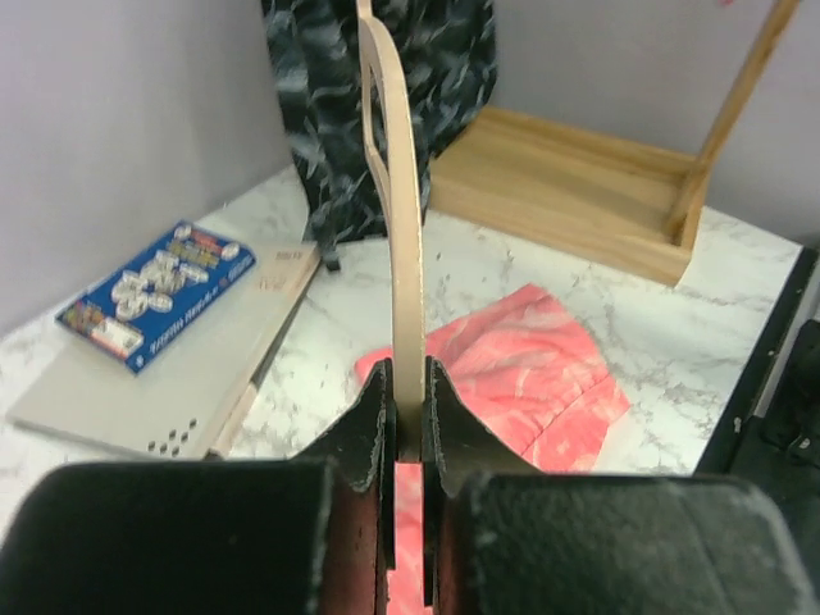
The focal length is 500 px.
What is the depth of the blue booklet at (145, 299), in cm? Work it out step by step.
Real size ≈ 19.2 cm
Endpoints: (97, 345), (214, 234)
Size in pixels = √((214 - 97)² + (345 - 234)²) = 161 px
Distance = focal length × real size / size in pixels = 500 × 19.2 / 161 = 59.6 cm
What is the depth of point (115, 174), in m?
0.615
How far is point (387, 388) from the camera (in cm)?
11.6
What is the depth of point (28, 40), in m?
0.487
